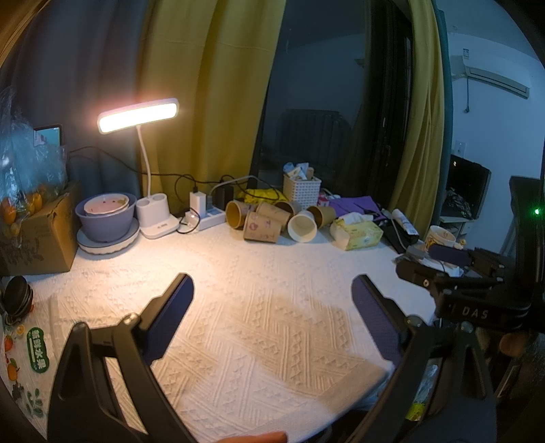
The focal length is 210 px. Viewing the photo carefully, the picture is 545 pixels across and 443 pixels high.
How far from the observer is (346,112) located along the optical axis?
100.0 centimetres

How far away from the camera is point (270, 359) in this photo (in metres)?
0.236

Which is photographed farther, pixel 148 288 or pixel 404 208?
pixel 404 208

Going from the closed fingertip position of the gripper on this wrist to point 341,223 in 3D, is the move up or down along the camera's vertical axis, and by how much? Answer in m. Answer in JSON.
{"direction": "up", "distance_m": 0.030}

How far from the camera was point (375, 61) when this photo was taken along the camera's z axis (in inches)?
35.78

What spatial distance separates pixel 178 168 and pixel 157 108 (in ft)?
0.791

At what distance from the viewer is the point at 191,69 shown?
15.86 inches

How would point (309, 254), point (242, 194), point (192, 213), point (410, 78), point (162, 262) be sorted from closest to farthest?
point (162, 262), point (309, 254), point (192, 213), point (242, 194), point (410, 78)

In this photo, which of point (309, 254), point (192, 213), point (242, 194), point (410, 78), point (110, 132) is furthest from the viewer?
point (410, 78)

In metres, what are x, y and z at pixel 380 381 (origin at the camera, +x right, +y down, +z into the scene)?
(0.153, 0.226, 0.197)

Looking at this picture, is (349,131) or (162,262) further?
(349,131)

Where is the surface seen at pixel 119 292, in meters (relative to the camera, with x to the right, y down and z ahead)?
(-0.267, 0.125, 0.278)

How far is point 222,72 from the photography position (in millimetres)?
424

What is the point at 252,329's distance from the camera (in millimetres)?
281

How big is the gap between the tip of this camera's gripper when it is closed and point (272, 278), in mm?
275

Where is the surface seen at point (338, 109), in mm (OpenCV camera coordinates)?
(350, -590, 954)

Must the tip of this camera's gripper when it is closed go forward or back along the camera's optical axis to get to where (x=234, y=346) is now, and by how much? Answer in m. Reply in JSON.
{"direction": "forward", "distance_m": 0.118}

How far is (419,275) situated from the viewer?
0.457 ft

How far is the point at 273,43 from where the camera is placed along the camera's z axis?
0.412m

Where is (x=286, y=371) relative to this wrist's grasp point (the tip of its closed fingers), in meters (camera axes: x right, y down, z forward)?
(0.019, 0.161, 0.090)

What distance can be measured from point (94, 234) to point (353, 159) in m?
1.332

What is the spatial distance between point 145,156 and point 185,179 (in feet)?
0.497

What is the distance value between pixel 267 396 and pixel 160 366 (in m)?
0.140

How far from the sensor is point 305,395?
187mm

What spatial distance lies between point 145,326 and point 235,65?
578mm

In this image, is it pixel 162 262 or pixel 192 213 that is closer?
pixel 162 262

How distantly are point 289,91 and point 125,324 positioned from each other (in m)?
0.905
